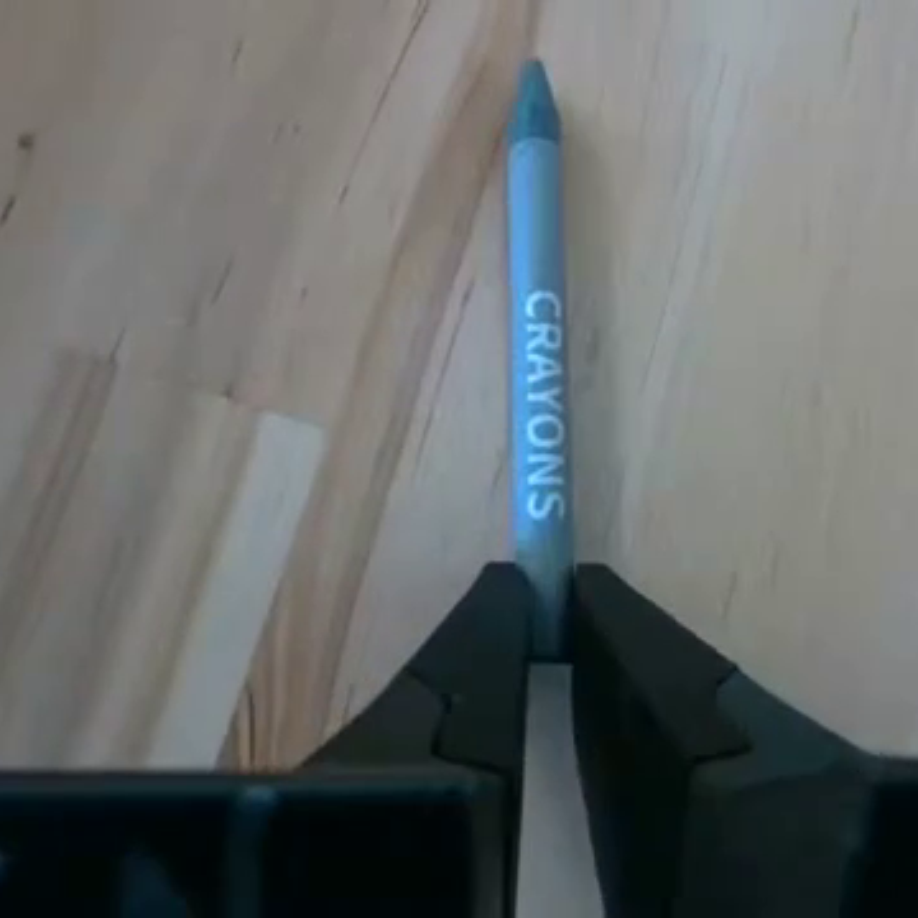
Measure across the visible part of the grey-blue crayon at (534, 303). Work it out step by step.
True size ≈ 7.7 cm
Endpoints: (528, 62), (544, 661)
Apparent size = √((544 − 528)² + (661 − 62)²) = 599 px
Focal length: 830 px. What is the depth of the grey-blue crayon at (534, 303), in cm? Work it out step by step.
Depth = focal length × true size / apparent size = 830 × 7.7 / 599 = 10.7 cm
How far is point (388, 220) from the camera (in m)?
0.107
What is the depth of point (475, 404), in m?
0.103
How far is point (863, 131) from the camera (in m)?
0.112
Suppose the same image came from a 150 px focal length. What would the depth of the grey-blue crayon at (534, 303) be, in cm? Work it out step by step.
Depth = focal length × true size / apparent size = 150 × 7.7 / 599 = 1.9 cm
